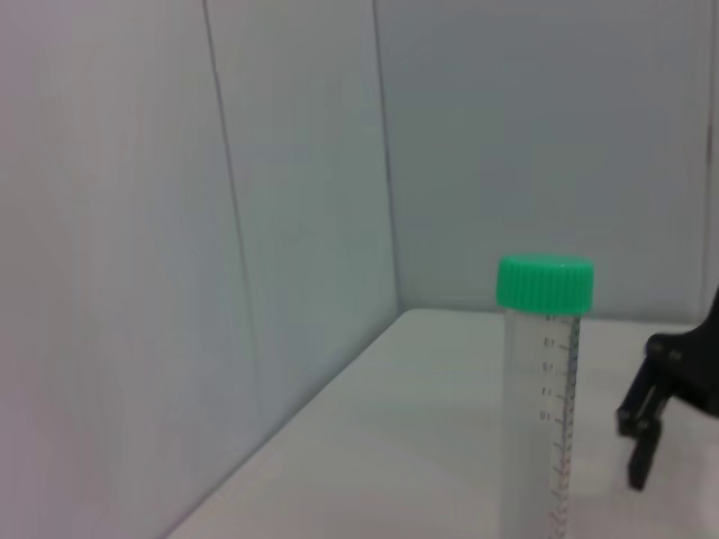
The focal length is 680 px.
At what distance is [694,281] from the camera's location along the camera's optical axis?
2.718 ft

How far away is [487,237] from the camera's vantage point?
904 millimetres

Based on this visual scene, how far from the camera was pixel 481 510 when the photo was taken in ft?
1.721

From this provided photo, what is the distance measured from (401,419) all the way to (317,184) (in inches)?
10.25

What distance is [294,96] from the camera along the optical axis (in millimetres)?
679

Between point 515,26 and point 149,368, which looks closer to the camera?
point 149,368

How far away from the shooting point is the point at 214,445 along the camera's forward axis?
57.5 centimetres

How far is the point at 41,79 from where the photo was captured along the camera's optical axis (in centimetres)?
40.5

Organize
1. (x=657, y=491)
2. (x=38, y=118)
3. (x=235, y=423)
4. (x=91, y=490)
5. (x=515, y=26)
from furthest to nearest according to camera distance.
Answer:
(x=515, y=26)
(x=235, y=423)
(x=657, y=491)
(x=91, y=490)
(x=38, y=118)

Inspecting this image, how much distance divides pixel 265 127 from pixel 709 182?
20.17 inches

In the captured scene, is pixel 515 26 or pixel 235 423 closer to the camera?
pixel 235 423

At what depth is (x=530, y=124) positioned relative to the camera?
0.839m

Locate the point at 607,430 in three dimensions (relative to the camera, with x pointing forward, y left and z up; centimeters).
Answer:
(62.0, -22.9, -14.2)

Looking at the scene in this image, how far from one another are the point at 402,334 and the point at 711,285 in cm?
37.3

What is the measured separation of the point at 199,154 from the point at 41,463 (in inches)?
9.96

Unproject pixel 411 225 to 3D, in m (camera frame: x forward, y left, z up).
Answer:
(0.937, -0.082, 0.065)

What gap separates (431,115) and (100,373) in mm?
570

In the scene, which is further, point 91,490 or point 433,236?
point 433,236

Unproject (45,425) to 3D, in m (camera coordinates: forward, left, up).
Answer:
(0.418, 0.185, -0.092)

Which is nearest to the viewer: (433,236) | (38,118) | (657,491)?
(38,118)

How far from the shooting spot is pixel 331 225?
2.513 ft

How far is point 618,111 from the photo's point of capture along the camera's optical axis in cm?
79.9

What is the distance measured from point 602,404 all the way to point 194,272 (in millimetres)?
407
